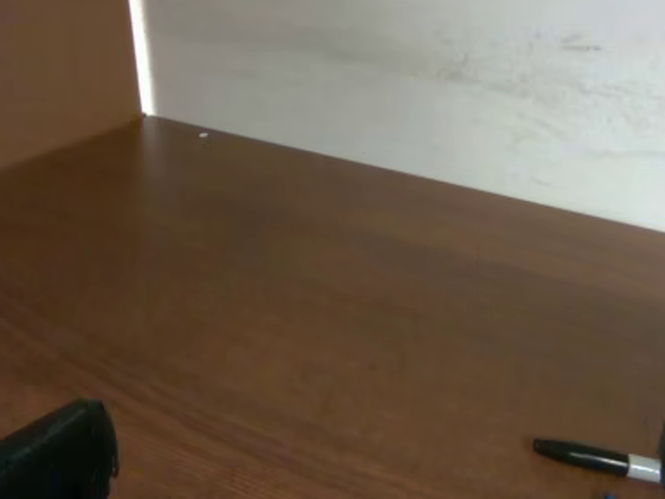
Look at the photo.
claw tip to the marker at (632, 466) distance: 10.5 inches
